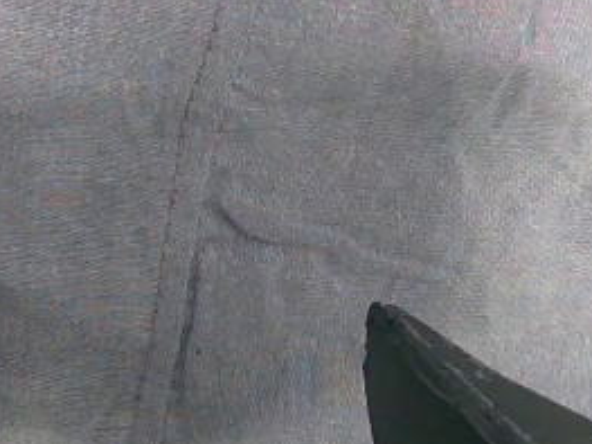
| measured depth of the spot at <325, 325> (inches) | 6.7 |
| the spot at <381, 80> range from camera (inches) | 6.1 |
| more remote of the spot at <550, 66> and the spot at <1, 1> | spot at <550, 66> |
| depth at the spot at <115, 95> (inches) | 5.6 |
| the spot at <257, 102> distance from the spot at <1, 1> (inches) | 1.8 |
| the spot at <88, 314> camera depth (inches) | 6.1 |
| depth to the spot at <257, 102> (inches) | 5.9 |
